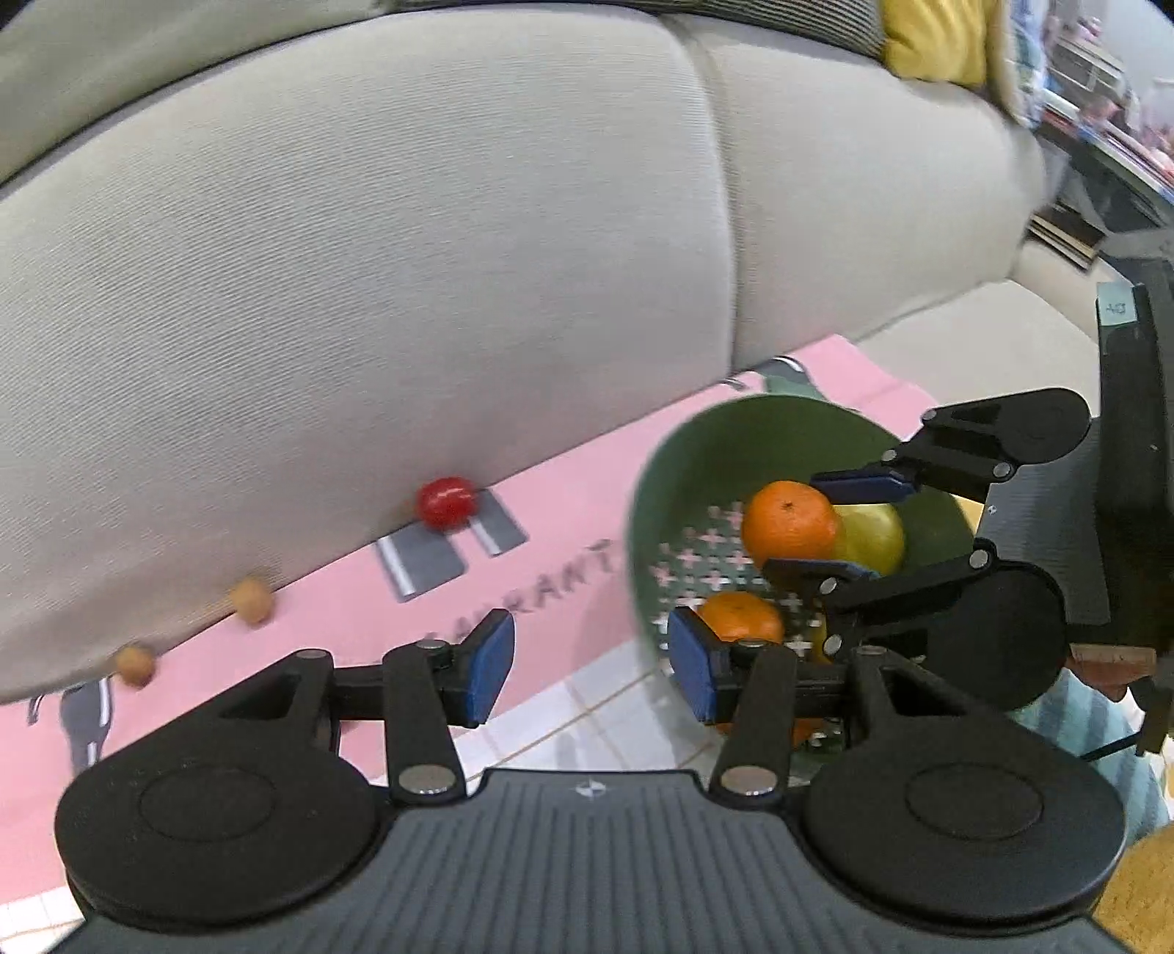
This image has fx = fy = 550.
1. Would denying that the yellow-green fruit near (873,539) is to the left of the red cherry tomato near (445,503) be a mistake?
no
2. Which direction, left or right in the image, do you nudge the red cherry tomato near (445,503) to move it nearer the yellow-green fruit near (873,539)?
right
